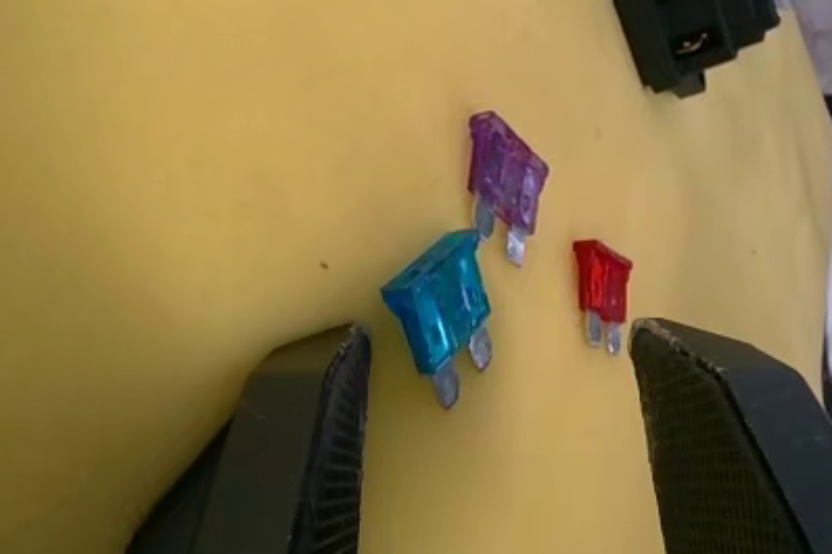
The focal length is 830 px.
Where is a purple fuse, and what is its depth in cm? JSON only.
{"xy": [506, 174], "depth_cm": 13.1}
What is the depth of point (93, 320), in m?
0.070
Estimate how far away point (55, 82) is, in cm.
7.2
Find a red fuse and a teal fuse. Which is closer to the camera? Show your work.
Red fuse: pixel (598, 281), depth ≈ 15.3 cm
Teal fuse: pixel (435, 306), depth ≈ 10.3 cm
Depths: 10.3 < 15.3
Closer to the camera: teal fuse
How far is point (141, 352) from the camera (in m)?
0.073
